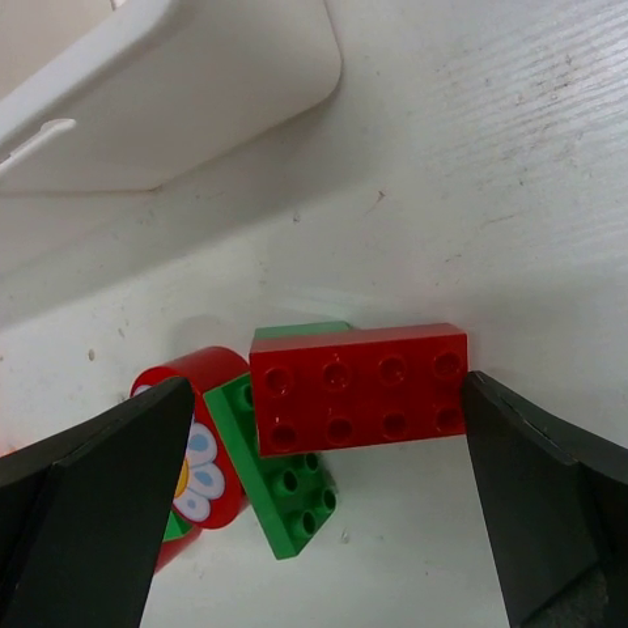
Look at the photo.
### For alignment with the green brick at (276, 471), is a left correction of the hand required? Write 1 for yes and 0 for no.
1

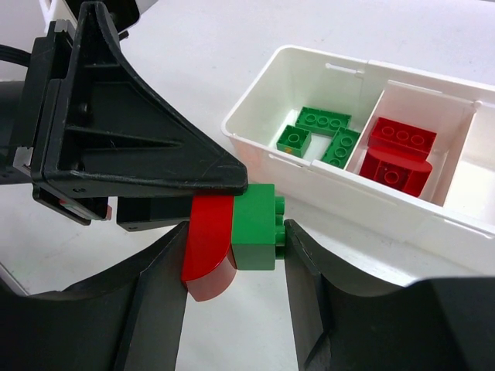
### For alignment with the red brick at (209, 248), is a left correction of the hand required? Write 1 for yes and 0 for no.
1

